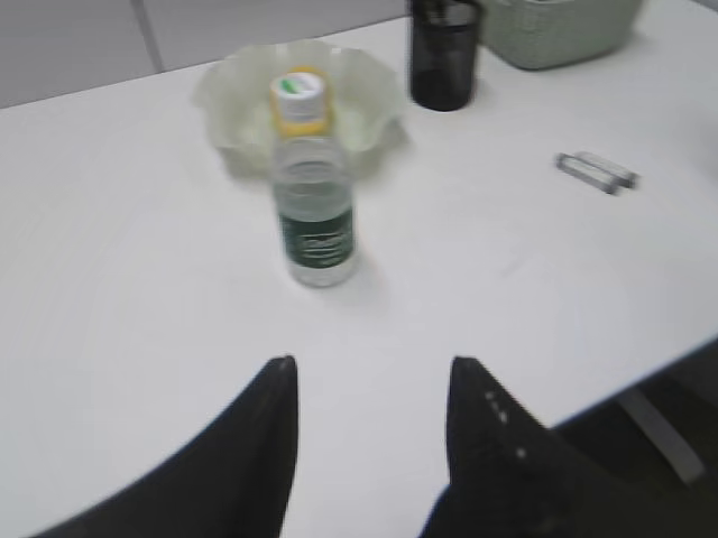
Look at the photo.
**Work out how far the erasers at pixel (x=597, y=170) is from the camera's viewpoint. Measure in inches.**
Maybe 21.5 in.

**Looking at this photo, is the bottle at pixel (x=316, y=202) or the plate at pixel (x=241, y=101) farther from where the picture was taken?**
The plate is the more distant one.

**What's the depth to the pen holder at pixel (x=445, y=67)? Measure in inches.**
It's about 23.2 in away.

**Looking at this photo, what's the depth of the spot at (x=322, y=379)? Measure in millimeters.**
388 mm or so.

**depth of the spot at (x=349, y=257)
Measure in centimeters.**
43.6 cm, roughly.

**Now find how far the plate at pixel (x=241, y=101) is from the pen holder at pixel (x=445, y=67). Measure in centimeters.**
The distance is about 22.1 cm.

